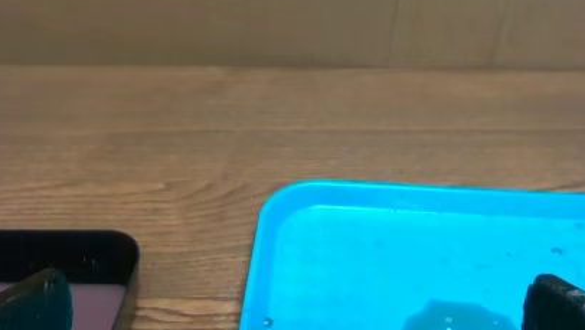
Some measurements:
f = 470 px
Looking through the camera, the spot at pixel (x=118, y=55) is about 0.613 m away.
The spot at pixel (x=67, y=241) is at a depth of 0.288 m.
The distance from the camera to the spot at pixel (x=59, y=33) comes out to 0.595 m.
